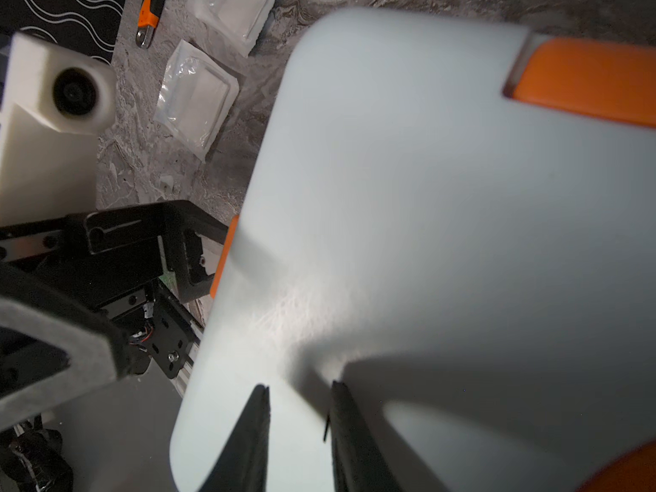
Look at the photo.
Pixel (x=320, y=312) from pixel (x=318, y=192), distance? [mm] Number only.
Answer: 36
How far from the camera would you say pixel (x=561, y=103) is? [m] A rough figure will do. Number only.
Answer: 0.07
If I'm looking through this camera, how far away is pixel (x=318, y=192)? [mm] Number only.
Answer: 91
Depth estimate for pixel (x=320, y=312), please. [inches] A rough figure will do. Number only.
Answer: 4
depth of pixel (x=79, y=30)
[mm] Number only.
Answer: 387
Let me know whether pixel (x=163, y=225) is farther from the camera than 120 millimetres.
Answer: Yes.
